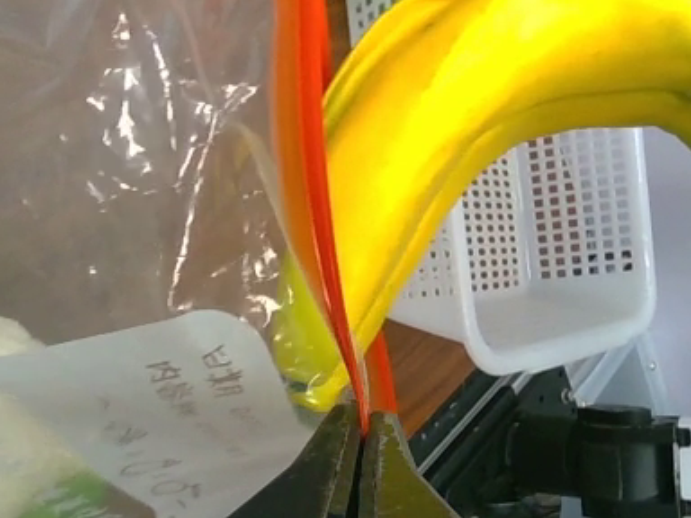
Depth to the spot at x=630, y=60, please.
(A) 9.6cm (B) 75.2cm (C) 37.8cm (D) 19.0cm
D
Compute the depth of the spot at x=346, y=0 in camera coordinates.
(A) 49.0cm (B) 85.1cm (C) 28.3cm (D) 16.3cm
A
Who's farther from the camera here, the spot at x=337, y=427 or the spot at x=643, y=288?
(A) the spot at x=643, y=288 (B) the spot at x=337, y=427
A
Give the depth of the spot at x=342, y=38 relative to the camera.
(A) 96.6cm (B) 48.5cm
B
please estimate depth for the spot at x=627, y=328
(A) 24.1cm (B) 35.3cm (C) 51.8cm (D) 16.5cm
C
The spot at x=661, y=89 closer than 9cm to the lens?
(A) No (B) Yes
A
